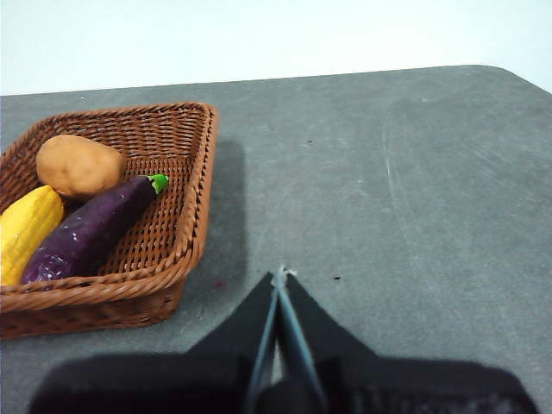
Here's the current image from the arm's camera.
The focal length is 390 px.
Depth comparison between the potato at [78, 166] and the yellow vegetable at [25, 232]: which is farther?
potato
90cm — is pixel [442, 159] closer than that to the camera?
Yes
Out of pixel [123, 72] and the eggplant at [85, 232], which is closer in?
eggplant at [85, 232]
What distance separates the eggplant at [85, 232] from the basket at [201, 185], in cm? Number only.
8.7
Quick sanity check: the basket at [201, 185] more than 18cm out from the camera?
Yes
